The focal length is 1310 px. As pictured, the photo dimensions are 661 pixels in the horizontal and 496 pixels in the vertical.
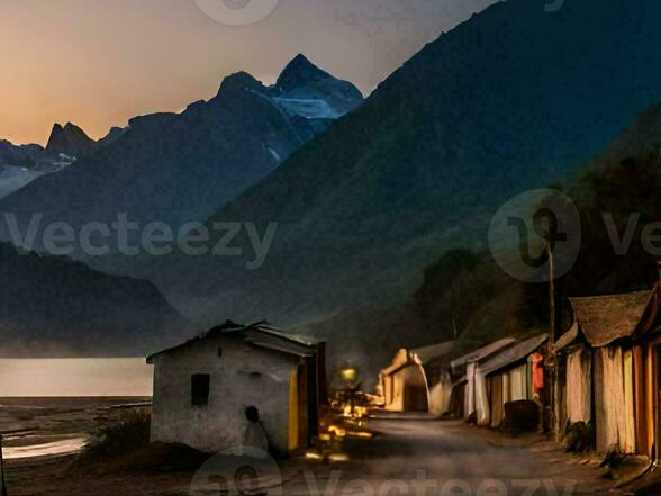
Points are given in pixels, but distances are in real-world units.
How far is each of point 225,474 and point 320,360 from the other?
25959 millimetres

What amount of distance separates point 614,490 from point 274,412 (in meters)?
17.6

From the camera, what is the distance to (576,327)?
45.9 m

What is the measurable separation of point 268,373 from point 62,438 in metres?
33.5

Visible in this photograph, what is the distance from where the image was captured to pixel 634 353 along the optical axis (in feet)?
117

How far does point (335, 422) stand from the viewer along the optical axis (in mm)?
64305

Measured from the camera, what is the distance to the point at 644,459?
3420 centimetres

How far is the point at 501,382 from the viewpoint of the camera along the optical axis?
71.6 meters

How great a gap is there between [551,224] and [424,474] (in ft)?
113

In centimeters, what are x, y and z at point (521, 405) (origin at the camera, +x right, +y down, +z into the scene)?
(904, 748, 6241)

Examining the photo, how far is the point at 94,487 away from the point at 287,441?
28.8 feet

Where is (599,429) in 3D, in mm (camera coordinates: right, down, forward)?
(8588, 5783, 41956)

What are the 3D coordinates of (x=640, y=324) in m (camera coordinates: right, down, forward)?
(7.82, 1.94, 33.29)

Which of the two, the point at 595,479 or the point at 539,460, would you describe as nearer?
the point at 595,479

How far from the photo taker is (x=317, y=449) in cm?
4912

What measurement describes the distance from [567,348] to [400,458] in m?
8.09

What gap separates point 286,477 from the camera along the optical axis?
3840 cm

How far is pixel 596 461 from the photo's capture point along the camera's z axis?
39968 mm

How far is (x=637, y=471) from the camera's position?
1284 inches
